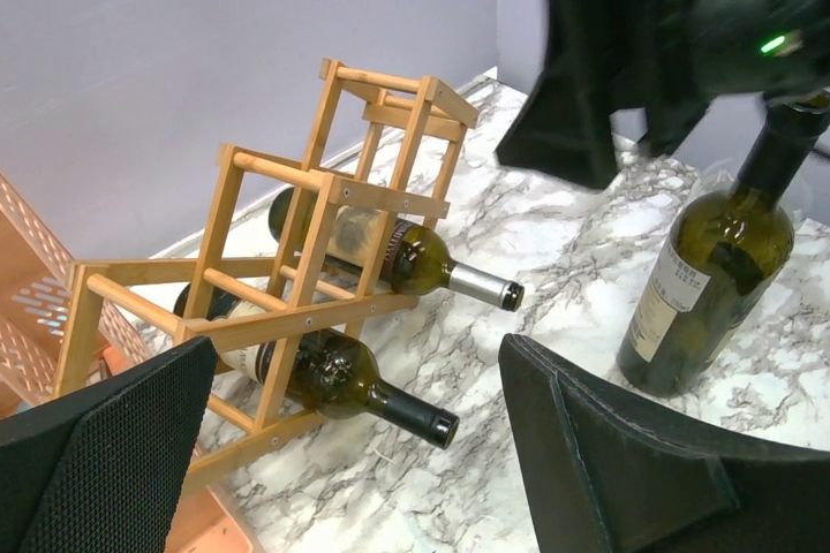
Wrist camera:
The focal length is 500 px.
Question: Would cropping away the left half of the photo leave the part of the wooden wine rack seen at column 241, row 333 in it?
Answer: no

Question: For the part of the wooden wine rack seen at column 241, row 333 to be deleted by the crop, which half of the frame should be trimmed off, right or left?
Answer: left

